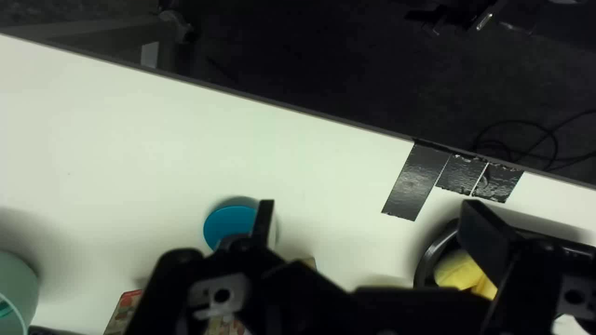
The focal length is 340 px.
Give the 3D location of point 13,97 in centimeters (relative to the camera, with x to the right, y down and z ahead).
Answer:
(-32.5, -8.1, 38.9)

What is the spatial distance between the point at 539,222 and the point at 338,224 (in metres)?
0.28

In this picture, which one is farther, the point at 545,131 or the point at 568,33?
the point at 545,131

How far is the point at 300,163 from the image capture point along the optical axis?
429 millimetres

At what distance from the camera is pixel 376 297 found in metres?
0.09

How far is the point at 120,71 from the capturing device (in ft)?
1.24

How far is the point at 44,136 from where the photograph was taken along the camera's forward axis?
41.0 centimetres

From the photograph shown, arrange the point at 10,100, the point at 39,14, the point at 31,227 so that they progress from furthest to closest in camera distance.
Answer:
the point at 39,14 > the point at 31,227 > the point at 10,100

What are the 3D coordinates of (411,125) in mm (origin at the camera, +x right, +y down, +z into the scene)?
(411, -158, 1257)

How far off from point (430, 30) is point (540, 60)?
0.40m

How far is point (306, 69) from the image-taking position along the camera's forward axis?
46.08 inches

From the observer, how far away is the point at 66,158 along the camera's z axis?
423 mm

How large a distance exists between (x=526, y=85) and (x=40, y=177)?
4.549ft

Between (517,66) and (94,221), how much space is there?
4.284 feet

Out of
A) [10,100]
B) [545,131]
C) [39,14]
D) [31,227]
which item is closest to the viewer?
[10,100]

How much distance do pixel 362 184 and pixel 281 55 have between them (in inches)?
32.54

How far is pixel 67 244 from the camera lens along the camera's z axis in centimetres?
48.1

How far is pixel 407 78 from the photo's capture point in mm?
1183

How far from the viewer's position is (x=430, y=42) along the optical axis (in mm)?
1132

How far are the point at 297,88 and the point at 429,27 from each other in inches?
18.59

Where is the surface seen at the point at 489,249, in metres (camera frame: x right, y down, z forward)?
(0.074, 0.031, 0.133)

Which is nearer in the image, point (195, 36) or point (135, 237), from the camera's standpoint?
point (135, 237)

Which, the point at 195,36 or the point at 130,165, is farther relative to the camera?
the point at 195,36
